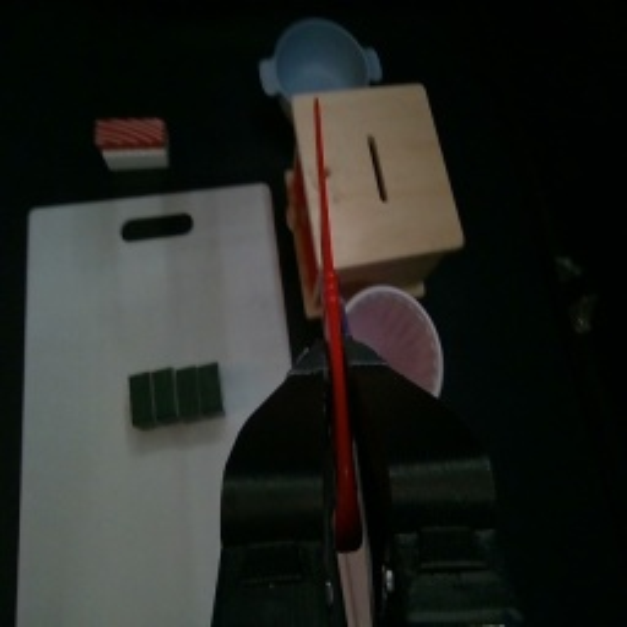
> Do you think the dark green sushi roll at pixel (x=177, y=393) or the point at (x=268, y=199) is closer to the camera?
the dark green sushi roll at pixel (x=177, y=393)
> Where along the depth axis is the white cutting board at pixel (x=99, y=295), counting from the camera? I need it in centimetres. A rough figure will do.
Close to 42 centimetres.
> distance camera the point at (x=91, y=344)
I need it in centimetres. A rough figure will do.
41 centimetres.
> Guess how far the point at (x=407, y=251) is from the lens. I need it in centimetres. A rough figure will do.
That's 37 centimetres.
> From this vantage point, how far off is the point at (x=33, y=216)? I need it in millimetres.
I'd say 425 millimetres.
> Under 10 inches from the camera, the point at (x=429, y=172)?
nope
